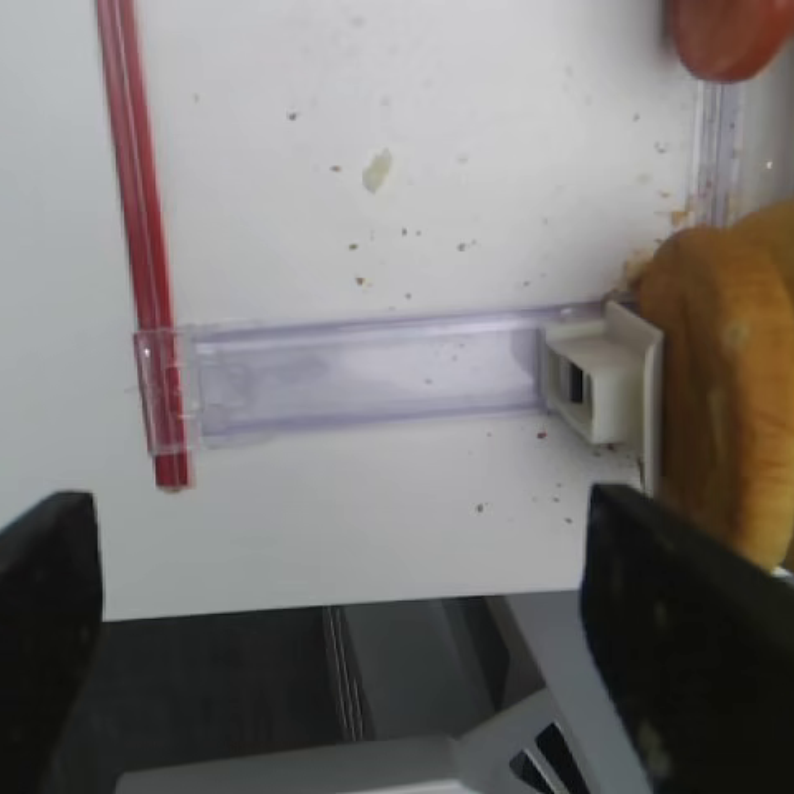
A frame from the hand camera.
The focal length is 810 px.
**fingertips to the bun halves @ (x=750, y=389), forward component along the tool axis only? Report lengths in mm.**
49 millimeters

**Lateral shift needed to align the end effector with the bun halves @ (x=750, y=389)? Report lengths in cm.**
right by 8.3 centimeters

